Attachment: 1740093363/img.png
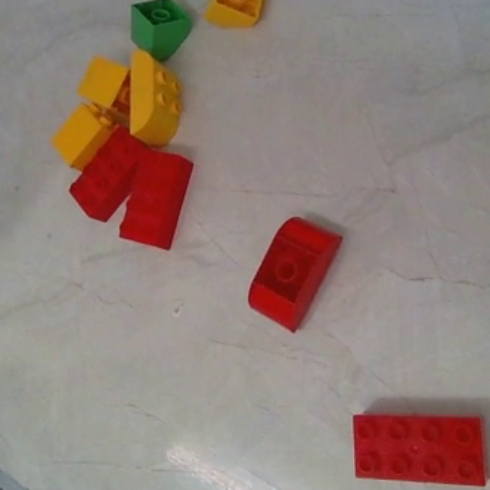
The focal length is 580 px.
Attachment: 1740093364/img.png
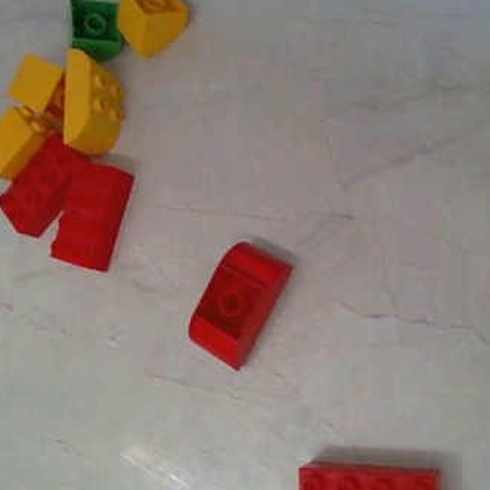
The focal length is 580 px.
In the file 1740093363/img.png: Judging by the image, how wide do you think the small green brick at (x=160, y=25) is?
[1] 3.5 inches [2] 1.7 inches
[2]
